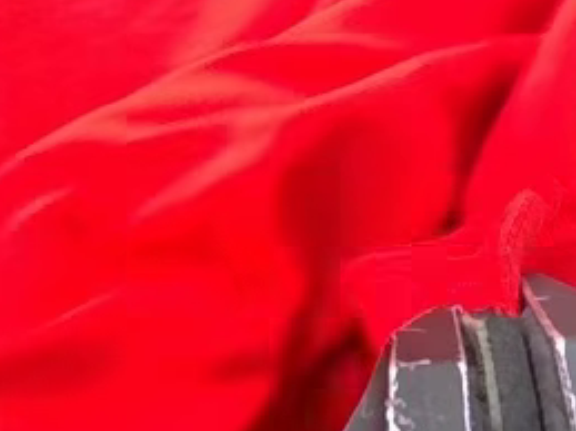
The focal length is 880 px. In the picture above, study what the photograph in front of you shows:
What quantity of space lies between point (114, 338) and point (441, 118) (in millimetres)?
59

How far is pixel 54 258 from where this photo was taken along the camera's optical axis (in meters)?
0.119

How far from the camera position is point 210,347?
10.6 centimetres

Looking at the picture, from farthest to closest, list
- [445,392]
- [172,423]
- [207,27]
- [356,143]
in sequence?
1. [207,27]
2. [356,143]
3. [172,423]
4. [445,392]

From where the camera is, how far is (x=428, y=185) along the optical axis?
130 millimetres

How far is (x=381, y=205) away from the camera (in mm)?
127

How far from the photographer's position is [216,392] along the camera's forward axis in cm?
10.2

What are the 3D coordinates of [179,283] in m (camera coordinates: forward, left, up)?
(0.113, 0.013, -0.009)

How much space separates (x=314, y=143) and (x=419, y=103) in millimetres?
19

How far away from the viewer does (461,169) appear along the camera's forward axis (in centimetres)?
13.3

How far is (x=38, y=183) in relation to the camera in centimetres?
12.9

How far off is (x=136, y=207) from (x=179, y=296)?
1.7 centimetres

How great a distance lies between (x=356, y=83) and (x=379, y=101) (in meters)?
0.016

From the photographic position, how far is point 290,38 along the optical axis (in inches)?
5.86

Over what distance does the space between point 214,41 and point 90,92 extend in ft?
0.082

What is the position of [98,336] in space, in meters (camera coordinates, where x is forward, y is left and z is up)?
(0.105, 0.022, -0.014)

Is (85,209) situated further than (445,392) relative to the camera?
Yes

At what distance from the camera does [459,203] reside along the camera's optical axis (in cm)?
13.1

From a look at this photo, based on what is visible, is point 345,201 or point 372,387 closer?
point 372,387

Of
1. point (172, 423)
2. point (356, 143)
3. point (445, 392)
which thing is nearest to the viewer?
point (445, 392)

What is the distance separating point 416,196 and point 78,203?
0.155 ft

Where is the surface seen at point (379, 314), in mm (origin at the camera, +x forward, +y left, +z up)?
(110, -11, -12)

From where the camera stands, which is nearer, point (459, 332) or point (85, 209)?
point (459, 332)
